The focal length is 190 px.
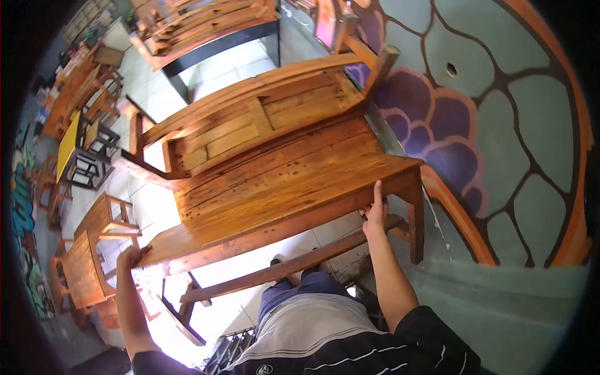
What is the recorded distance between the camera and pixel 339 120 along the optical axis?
0.844 m

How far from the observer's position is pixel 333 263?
1.447 m

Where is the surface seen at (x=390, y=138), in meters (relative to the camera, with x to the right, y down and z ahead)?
(0.398, -0.254, 0.807)

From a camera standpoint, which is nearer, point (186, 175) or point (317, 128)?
point (186, 175)

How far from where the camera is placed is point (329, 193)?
467 mm

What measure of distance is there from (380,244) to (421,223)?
256mm

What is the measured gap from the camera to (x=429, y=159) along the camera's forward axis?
0.623m

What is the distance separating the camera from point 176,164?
0.750 m

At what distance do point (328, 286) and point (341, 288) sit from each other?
0.069 m

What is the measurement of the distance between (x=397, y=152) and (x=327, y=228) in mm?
834

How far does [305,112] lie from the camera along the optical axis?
2.694 ft

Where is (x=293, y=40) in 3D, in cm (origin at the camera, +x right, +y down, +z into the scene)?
(-9.0, -115.5, 111.0)

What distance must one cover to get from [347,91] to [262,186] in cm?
62.4

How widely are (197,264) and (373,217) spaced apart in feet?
1.548

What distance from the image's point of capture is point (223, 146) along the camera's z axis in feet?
2.631

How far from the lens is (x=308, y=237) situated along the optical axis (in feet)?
4.871

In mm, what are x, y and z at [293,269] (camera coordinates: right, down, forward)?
(-39, 259, 617)

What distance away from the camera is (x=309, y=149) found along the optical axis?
826 mm

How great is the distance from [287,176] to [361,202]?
394mm
